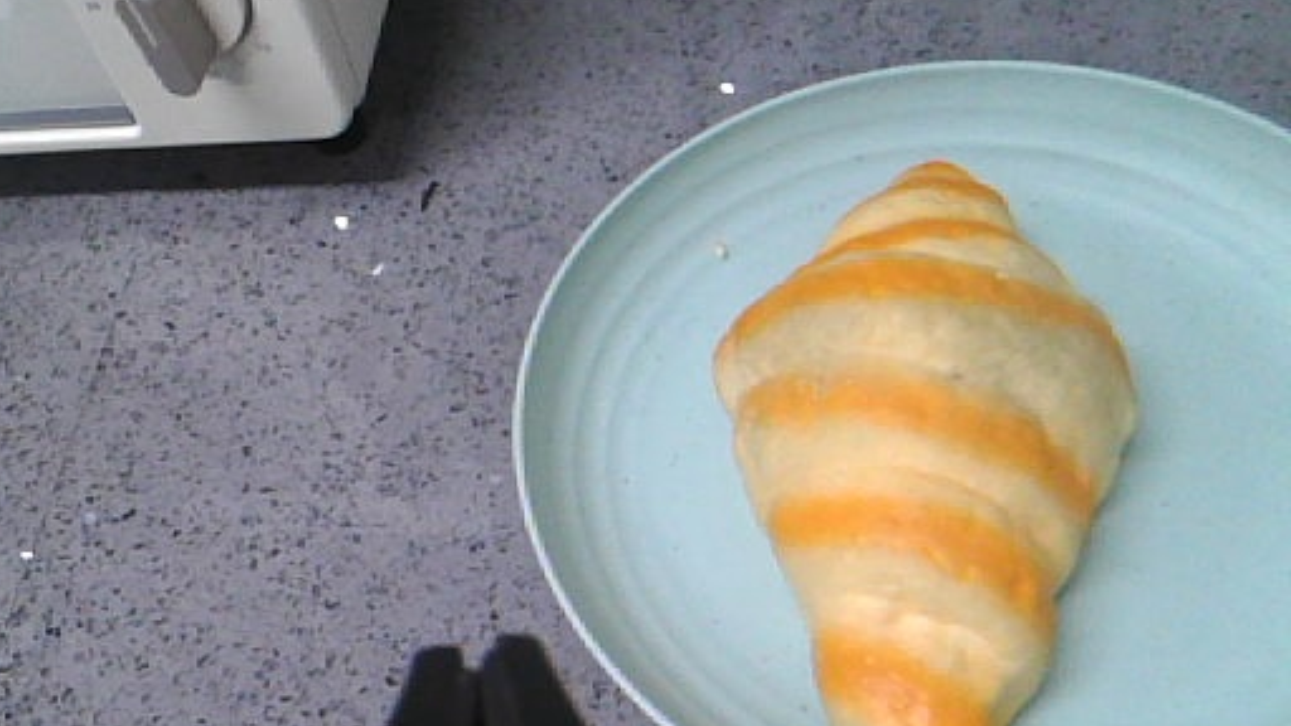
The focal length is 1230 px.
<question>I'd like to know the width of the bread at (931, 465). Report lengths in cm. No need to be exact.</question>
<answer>8 cm</answer>
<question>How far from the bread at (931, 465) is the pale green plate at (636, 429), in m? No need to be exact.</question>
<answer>0.08 m</answer>
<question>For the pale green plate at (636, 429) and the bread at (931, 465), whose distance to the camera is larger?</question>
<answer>the pale green plate</answer>
